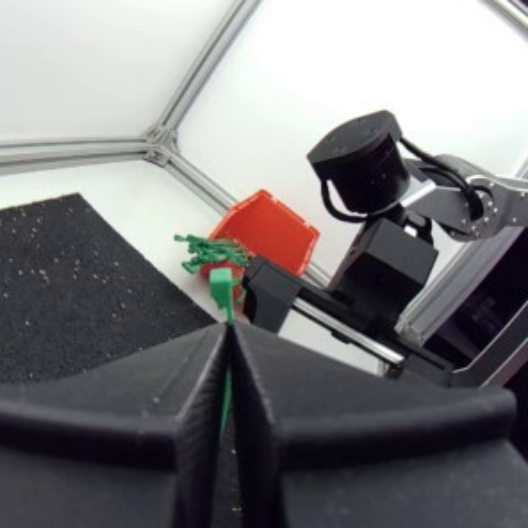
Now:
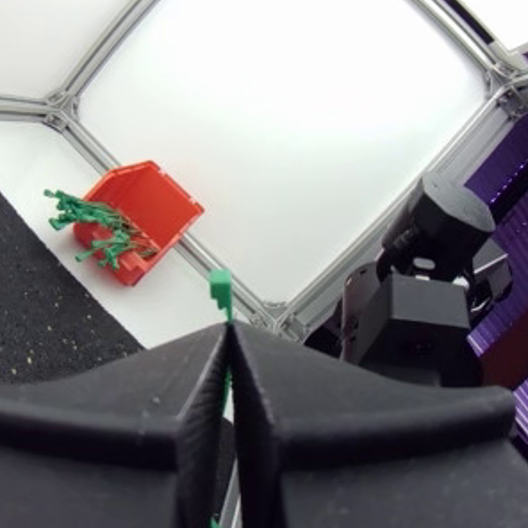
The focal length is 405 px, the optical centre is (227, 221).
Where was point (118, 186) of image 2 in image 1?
[238, 220]
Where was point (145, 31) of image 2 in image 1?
[234, 59]
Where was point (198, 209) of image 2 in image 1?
[314, 233]
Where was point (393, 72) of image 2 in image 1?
[480, 76]
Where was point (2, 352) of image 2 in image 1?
hidden
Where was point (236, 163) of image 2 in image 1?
hidden
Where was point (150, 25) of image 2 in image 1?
[238, 53]
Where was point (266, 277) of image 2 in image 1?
hidden
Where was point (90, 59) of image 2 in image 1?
[183, 93]
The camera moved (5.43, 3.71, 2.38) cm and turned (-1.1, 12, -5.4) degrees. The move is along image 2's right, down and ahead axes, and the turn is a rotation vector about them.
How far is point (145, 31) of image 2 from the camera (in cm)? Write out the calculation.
In image 1: (234, 59)
Lens distortion: too large to triangulate
Depth ≈ 82.1 cm
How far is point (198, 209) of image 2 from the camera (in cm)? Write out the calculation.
In image 1: (314, 233)
Lens distortion: small
Without the rotation = (314, 233) rotated by (1.1, -12, 5.4) degrees = (227, 229)
Disparity in x = 227 - 198 = 29 px
Pixels from centre = 227 - 227 = 0 px
Depth = (focal length × move right - pixels from centre × move ahead) / disparity = (405 × 5.43 - 0 × 2.38) / 29 = (2199.15 - 0) / 29 = 2199.15 / 29 = 75.8 cm
